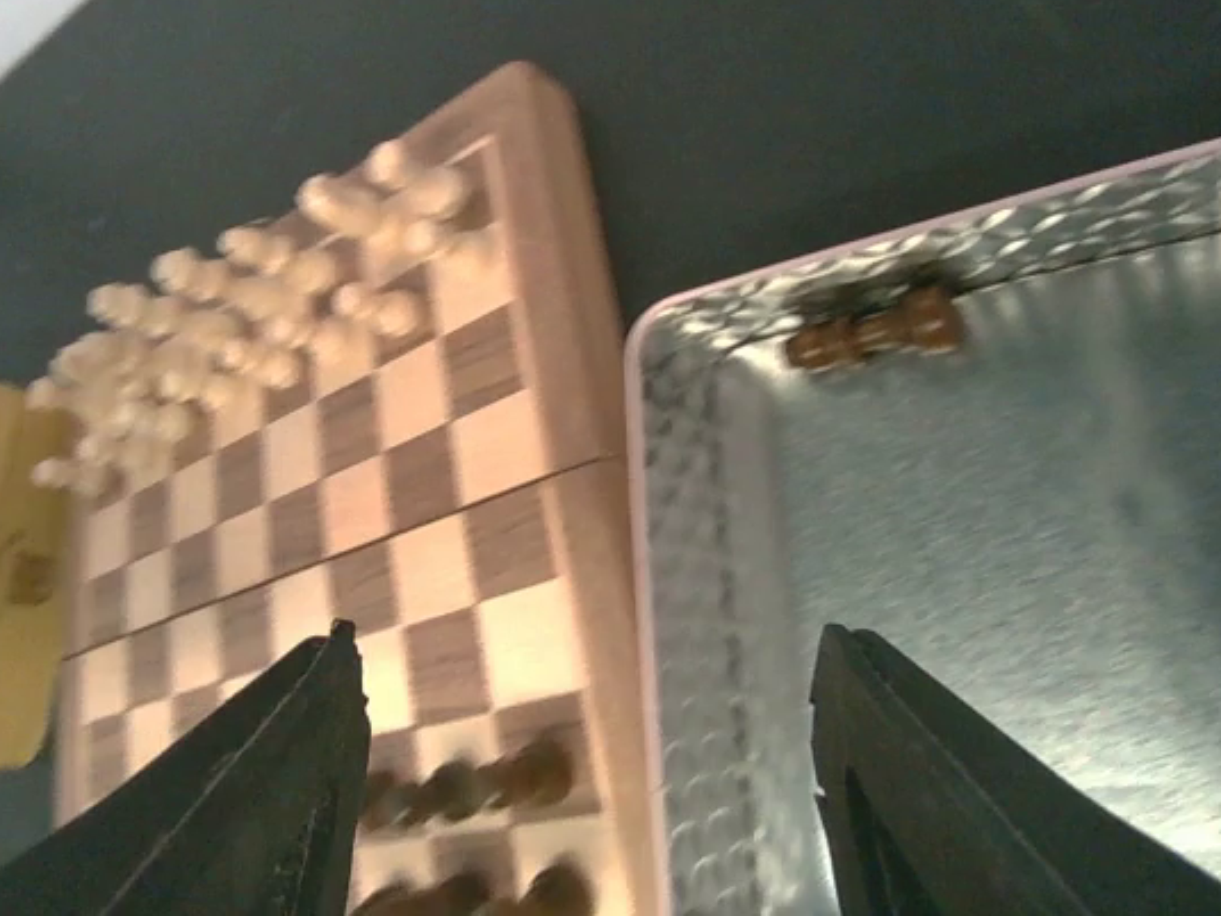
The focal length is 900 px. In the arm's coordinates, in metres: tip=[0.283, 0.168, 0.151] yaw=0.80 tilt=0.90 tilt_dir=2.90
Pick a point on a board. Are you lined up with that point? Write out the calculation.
Board: at (427, 493)
Going straight down, the gripper lands at: (916, 654)
Gap right in the picture ≈ -0.137 m
Gap up in the picture ≈ 0.048 m
Picture right, in the arm's axes = (cos(yaw), sin(yaw)) = (cos(0.80), sin(0.80)) = (0.697, 0.717)
Picture up, in the arm's axes = (-sin(yaw), cos(yaw)) = (-0.717, 0.697)
Move = gap right × picture right + gap up × picture up = -0.137 × (0.697, 0.717) + 0.048 × (-0.717, 0.697) = (-0.130, -0.065) m
Target = tip + move = (0.283, 0.168) + (-0.130, -0.065) = (0.153, 0.103) m
Distance to move = √((-0.130)² + (-0.065)²) = 0.145 m
Lined up (within 0.02 m)? 0.145 ≥ 0.02, so no
